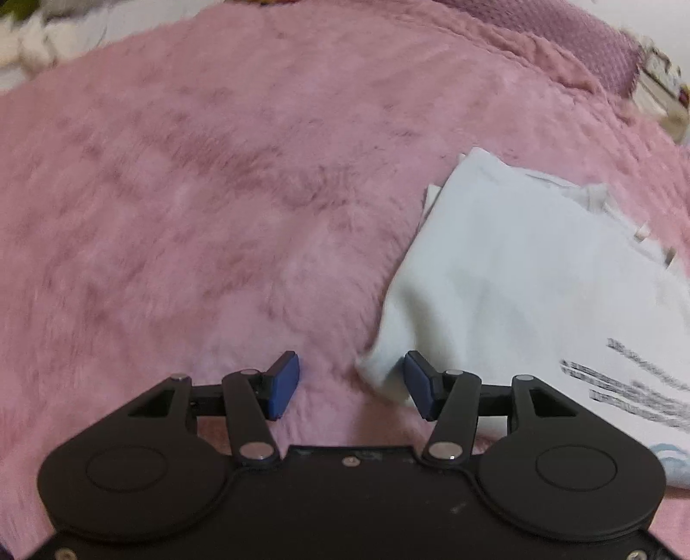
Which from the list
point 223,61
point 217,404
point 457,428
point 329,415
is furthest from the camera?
point 223,61

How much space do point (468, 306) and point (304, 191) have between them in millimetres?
140

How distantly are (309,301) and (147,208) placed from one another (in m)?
0.149

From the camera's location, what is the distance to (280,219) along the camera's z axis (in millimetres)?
209

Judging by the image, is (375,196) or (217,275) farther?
(375,196)

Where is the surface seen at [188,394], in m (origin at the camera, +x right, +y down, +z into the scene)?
(-0.048, 0.033, 0.080)

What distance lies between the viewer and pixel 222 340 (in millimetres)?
153

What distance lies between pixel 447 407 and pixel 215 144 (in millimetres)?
286

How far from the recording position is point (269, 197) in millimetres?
223

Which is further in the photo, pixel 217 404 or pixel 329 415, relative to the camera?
pixel 329 415

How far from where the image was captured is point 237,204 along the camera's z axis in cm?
21.6

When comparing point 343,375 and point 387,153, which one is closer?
point 343,375

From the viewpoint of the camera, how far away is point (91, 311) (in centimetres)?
14.9

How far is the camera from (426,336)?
15.9 centimetres

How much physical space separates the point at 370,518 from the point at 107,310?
0.615 ft

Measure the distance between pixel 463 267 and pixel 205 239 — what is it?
162 mm

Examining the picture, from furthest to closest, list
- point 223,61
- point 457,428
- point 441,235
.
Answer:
point 223,61 → point 441,235 → point 457,428

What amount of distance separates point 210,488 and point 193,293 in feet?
0.461

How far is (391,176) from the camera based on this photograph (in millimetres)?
258

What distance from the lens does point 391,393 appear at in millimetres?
151

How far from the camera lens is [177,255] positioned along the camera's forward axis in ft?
0.594

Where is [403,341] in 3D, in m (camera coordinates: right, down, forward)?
(0.024, 0.030, 0.158)

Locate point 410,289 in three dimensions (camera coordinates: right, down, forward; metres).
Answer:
(0.030, 0.005, 0.172)
